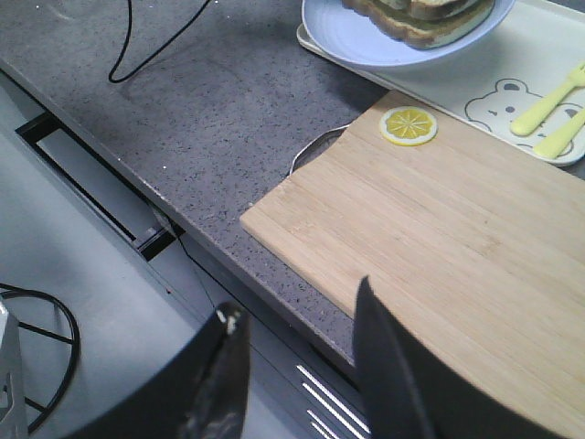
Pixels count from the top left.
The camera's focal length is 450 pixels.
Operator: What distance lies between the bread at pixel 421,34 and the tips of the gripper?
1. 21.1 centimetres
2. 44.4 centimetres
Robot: 2. 44.4 centimetres
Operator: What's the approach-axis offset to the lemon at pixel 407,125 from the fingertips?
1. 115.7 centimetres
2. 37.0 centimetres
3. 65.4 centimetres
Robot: 2. 37.0 centimetres
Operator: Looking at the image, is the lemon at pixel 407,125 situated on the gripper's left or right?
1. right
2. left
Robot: 1. right
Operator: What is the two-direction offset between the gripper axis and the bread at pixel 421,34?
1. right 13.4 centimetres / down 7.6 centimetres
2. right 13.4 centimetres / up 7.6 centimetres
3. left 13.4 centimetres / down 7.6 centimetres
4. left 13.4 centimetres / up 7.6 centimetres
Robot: 2. right 13.4 centimetres / up 7.6 centimetres
